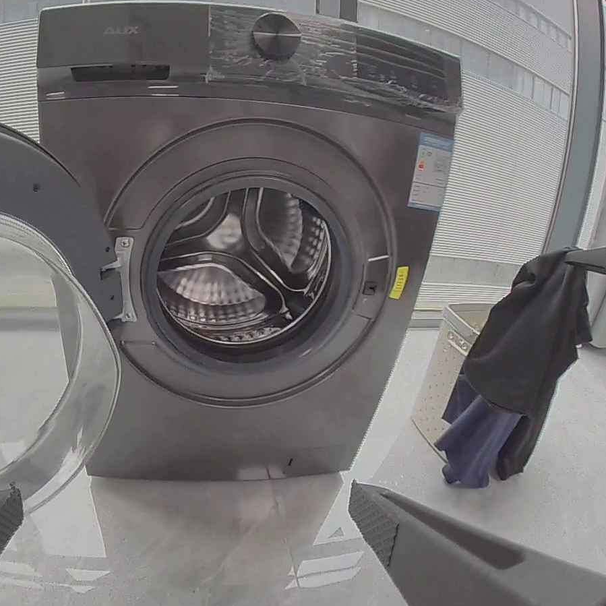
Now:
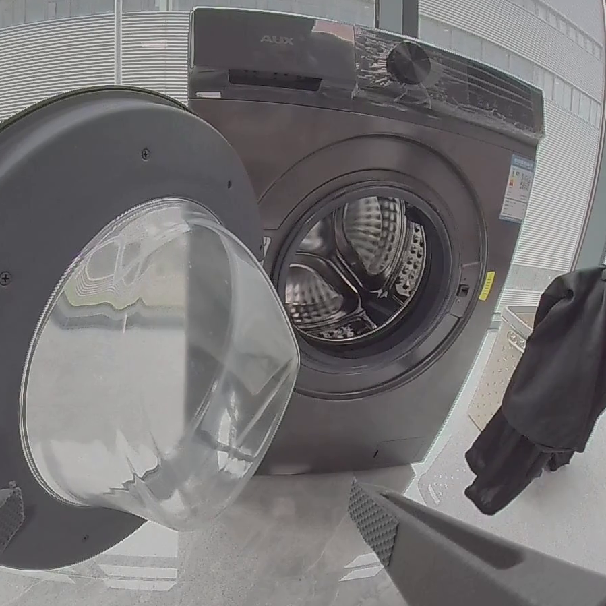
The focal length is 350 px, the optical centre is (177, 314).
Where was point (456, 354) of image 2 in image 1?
[368, 356]
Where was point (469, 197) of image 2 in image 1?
[367, 183]
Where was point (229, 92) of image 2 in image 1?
[74, 89]
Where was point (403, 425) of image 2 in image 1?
[320, 431]
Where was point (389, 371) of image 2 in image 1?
[297, 374]
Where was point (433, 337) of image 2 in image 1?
[339, 339]
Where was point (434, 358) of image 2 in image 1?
[344, 360]
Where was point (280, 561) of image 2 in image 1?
[176, 571]
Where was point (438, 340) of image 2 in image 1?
[346, 343]
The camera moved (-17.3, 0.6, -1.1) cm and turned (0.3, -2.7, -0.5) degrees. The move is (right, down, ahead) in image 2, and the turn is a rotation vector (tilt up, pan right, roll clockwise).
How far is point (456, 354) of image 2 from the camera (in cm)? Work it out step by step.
Match in image 1: (368, 356)
Lens distortion: too large to triangulate
Depth: about 56.7 cm
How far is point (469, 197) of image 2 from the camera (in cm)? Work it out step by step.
Match in image 1: (367, 183)
Lens distortion: too large to triangulate
Depth: about 44.2 cm
